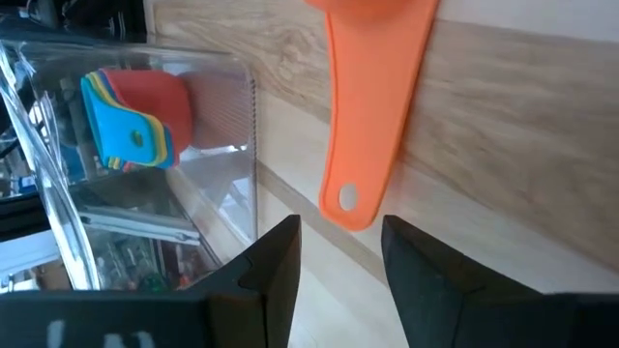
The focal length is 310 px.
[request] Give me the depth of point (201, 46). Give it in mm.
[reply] 222 millimeters
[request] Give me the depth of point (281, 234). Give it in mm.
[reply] 88 millimeters
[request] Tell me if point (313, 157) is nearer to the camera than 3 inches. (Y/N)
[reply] N
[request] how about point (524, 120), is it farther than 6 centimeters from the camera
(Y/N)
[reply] Y
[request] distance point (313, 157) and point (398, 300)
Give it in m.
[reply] 0.080 meters
